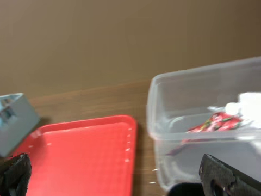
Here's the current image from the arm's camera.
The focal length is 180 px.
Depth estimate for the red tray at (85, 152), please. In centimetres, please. 36.7 cm
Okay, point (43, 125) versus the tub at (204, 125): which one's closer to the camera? the tub at (204, 125)
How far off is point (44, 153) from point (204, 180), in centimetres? 39.4 cm
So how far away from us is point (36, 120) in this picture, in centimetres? 53.0 cm
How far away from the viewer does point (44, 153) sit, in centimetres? 39.6 cm
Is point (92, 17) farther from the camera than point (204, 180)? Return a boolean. true
